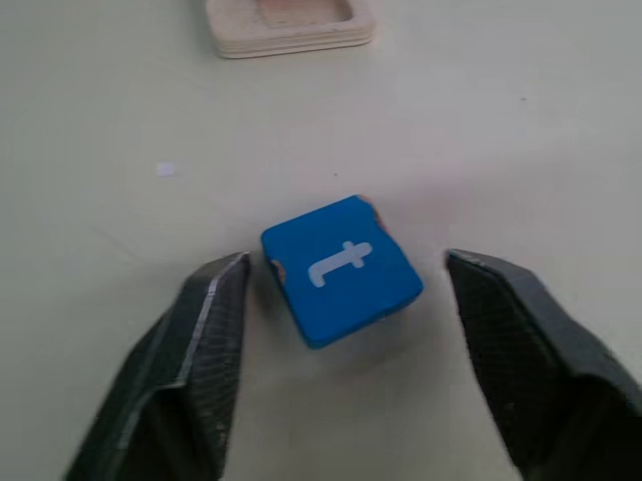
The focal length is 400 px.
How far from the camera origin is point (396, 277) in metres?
0.10

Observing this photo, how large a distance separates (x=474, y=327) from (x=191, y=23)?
14.0cm

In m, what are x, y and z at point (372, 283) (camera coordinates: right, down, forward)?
(0.014, 0.010, 0.095)

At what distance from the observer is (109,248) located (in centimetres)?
10.5

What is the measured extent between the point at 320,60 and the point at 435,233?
2.95 inches

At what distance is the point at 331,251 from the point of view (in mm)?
99

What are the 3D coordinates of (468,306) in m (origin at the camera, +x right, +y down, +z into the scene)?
(0.034, 0.015, 0.089)

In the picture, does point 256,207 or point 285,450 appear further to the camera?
point 256,207

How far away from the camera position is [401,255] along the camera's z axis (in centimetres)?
9.9

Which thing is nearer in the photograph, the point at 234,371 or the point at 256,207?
the point at 234,371

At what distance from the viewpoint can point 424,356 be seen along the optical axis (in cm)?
9.5

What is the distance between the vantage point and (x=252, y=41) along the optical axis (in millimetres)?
138

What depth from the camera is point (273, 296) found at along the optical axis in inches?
4.04

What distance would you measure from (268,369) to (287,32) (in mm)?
115

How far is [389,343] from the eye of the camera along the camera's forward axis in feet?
0.32

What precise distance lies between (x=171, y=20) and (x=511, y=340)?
0.15m

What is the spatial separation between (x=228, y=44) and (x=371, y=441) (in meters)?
0.13

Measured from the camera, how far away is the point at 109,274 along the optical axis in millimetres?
101

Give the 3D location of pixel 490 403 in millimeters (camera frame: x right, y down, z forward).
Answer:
(35, 33, 78)
